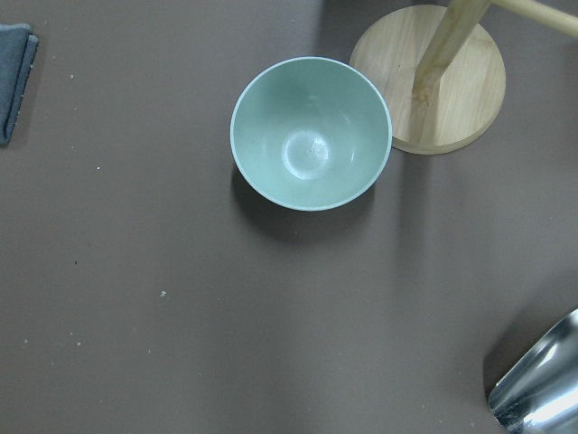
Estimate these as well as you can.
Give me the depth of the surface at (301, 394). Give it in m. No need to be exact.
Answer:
0.37 metres
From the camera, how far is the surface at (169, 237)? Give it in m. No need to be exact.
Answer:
0.39 metres
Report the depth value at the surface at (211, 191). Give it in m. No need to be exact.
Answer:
0.40 metres
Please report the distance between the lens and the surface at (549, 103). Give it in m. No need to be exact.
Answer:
0.40 metres
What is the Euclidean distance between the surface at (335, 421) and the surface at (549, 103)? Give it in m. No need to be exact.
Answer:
0.36 metres
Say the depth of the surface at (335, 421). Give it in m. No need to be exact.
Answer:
0.36 metres
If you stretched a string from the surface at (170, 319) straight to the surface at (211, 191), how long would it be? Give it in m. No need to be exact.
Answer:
0.12 metres
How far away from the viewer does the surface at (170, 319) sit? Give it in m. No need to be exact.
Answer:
0.38 metres
